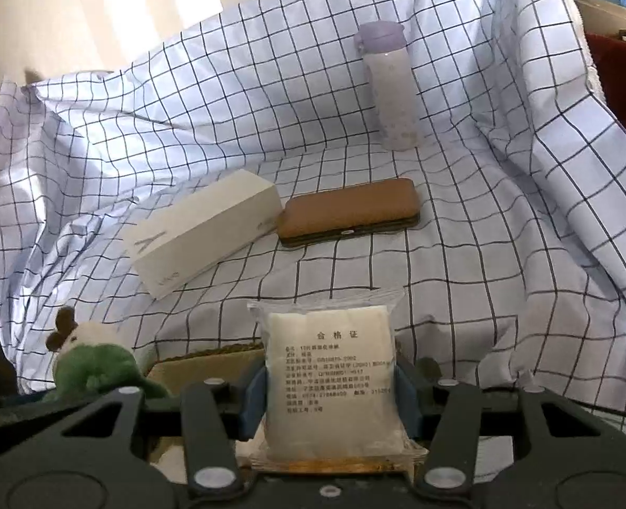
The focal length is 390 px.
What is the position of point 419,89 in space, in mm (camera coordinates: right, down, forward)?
(158, -252, 540)

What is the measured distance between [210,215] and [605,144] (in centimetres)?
39.2

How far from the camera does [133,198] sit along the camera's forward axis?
23.77 inches

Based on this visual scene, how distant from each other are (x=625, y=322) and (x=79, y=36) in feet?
2.924

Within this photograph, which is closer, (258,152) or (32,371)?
(32,371)

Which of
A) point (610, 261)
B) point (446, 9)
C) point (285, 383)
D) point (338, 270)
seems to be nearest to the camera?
point (285, 383)

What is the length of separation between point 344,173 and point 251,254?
17.5 cm

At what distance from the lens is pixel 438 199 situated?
40.2 cm

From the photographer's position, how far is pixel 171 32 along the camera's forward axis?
560 millimetres

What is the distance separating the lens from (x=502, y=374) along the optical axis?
10.97 inches

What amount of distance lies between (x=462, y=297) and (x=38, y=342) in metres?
0.504

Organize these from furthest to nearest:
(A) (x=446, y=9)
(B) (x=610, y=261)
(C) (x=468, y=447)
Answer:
(A) (x=446, y=9), (B) (x=610, y=261), (C) (x=468, y=447)

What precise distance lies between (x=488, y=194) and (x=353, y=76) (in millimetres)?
298

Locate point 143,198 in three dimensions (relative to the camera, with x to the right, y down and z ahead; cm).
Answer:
(-28.0, -9.3, 60.1)

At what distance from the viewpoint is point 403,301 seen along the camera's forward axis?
324mm

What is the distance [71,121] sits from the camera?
56.5cm

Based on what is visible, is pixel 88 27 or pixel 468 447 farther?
pixel 88 27

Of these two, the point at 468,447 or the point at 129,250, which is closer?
the point at 468,447

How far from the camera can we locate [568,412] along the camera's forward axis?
0.066 m

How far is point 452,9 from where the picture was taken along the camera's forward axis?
0.470 metres

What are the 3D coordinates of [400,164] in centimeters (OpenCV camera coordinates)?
(11.3, -11.8, 49.1)

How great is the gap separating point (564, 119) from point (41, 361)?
620mm

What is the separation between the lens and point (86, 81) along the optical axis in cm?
56.7
